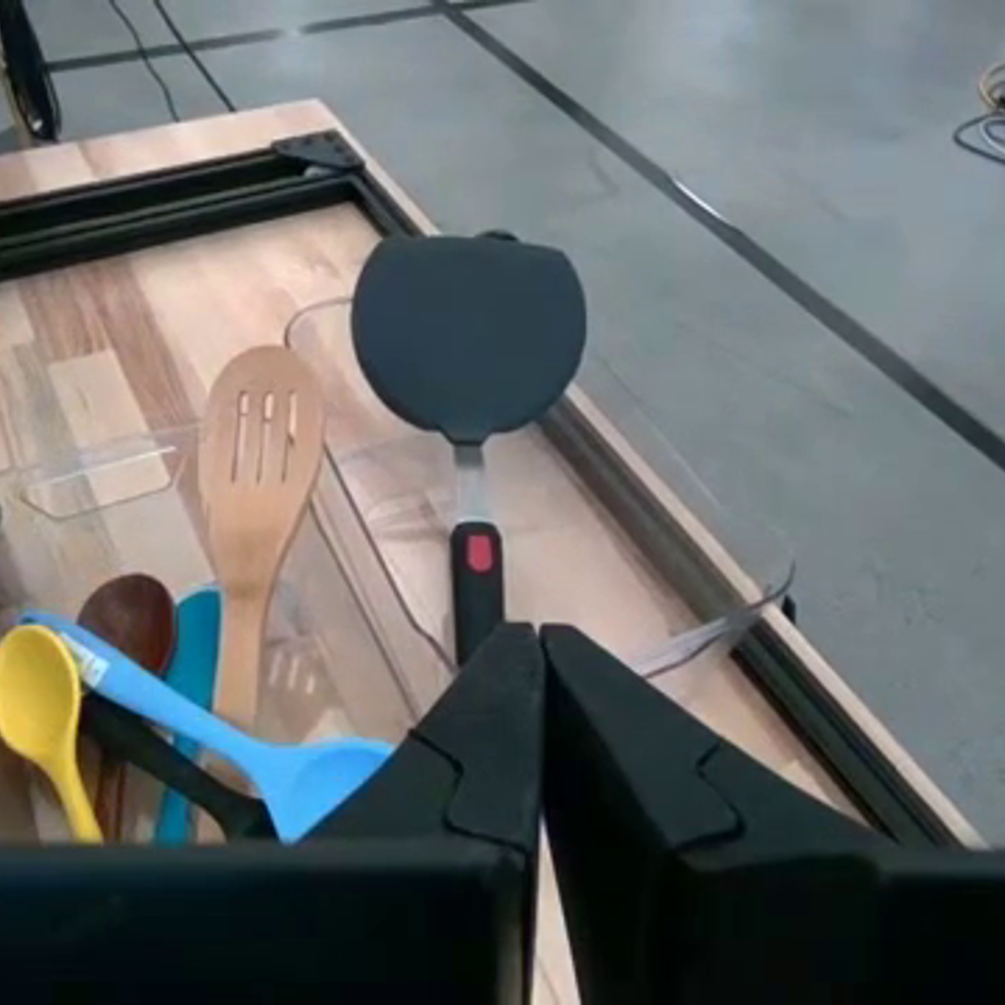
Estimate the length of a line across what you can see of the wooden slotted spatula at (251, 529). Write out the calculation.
True span ≈ 17.0 cm
Endpoints: (228, 719), (274, 348)
Apparent span = sqrt((274 - 228)^2 + (719 - 348)^2) = 374 px
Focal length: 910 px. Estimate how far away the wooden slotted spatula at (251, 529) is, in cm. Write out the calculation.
Depth = focal length * true span / apparent span = 910 * 17.0 / 374 = 41.4 cm
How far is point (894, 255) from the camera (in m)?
2.341
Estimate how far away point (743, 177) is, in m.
2.549
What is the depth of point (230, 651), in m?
0.380
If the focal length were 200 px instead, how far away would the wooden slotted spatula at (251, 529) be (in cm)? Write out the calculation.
Depth = focal length * true span / apparent span = 200 * 17.0 / 374 = 9.1 cm
